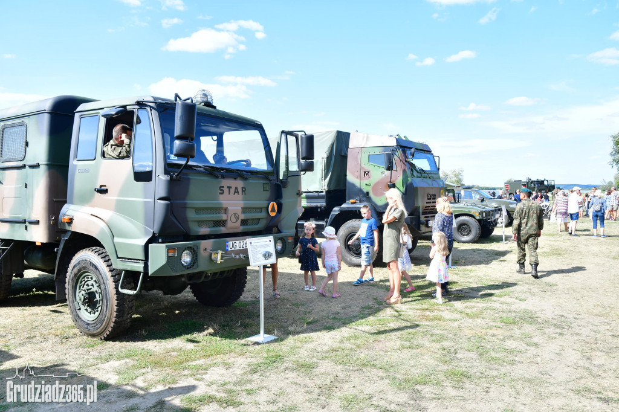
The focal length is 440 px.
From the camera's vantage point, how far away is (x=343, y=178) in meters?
10.7

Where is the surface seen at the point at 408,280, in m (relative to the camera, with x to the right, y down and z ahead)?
(1.71, 1.29, 7.55)

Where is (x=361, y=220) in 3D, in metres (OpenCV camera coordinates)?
(1.11, 0.30, 9.32)

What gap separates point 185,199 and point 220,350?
164 centimetres

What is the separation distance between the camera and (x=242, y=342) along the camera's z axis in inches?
194

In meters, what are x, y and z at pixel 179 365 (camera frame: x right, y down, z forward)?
(-1.25, 1.53, 4.22)

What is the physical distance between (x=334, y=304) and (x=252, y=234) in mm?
1992

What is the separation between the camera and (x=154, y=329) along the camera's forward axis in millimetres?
5402

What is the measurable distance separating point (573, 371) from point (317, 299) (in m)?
3.75

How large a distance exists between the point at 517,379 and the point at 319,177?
7.15 m

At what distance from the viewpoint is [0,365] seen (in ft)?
13.9

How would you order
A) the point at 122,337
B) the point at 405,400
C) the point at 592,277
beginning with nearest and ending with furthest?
the point at 405,400, the point at 122,337, the point at 592,277

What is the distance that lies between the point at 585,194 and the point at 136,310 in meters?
32.0

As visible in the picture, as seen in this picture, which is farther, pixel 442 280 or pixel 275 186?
pixel 442 280

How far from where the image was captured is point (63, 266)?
5.41 metres

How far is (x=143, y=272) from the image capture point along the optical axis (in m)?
4.47

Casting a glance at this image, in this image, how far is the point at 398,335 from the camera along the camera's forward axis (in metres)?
5.18

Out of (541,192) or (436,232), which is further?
(541,192)

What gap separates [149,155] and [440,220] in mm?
5117

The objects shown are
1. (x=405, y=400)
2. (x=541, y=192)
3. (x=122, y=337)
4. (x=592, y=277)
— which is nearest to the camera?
(x=405, y=400)

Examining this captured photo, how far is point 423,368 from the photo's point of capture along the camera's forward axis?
415 centimetres

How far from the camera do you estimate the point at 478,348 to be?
4730 millimetres

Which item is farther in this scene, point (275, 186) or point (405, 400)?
point (275, 186)
